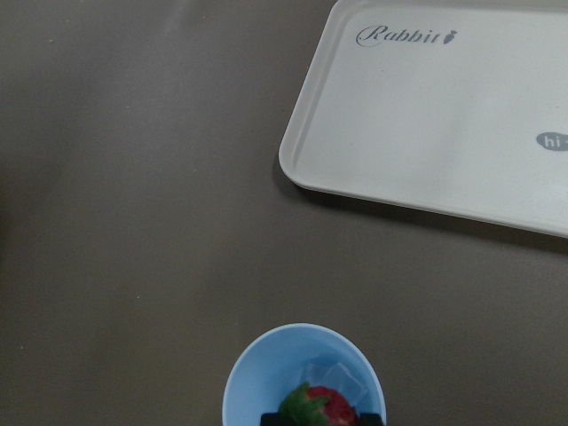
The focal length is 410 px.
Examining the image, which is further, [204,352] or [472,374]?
[204,352]

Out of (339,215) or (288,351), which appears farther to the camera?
(339,215)

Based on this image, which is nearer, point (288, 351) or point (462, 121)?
point (288, 351)

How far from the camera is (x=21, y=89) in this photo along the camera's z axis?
470 mm

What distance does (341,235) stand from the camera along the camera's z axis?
0.311 metres

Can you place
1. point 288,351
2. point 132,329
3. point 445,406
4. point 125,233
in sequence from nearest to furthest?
point 288,351 < point 445,406 < point 132,329 < point 125,233

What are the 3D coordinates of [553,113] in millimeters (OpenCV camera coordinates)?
(205, -75, 313)

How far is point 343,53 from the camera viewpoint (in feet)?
1.256

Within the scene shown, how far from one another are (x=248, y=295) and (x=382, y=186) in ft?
0.434

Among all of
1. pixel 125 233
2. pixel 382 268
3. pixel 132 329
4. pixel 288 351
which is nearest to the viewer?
pixel 288 351

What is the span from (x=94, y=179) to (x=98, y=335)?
0.485 feet

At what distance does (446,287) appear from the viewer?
278 mm

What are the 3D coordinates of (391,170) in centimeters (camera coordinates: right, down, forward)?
(8.4, -3.2, 32.3)

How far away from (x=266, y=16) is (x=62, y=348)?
1.198 feet

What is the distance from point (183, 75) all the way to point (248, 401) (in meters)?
0.326

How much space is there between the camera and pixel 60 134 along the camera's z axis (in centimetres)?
42.4

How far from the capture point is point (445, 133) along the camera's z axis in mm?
326

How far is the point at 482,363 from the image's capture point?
0.836ft

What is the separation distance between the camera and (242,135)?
37.1 cm

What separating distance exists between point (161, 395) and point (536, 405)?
240 mm

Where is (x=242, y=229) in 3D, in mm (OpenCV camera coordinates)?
(-34, 14, 331)

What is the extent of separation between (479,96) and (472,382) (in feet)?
0.718

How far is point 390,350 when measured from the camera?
270mm
